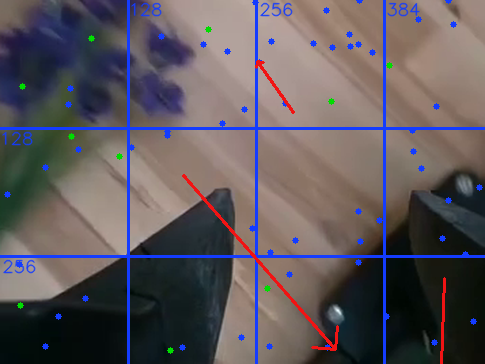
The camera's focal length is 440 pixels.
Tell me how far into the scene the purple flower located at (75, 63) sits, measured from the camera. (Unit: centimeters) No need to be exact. 27cm
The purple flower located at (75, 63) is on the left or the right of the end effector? left
